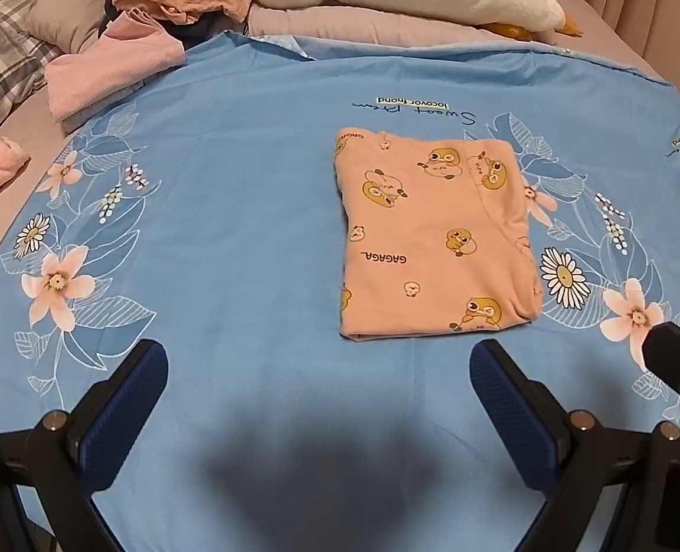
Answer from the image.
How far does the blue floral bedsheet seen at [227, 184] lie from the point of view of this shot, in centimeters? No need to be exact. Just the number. 37
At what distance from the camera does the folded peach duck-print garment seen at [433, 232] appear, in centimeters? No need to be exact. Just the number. 31
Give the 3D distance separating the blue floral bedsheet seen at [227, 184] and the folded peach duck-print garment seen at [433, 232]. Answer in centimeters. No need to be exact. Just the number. 22
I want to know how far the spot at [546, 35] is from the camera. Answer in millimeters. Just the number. 529
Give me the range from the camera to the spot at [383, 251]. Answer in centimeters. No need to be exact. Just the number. 29
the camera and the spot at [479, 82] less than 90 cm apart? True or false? True.
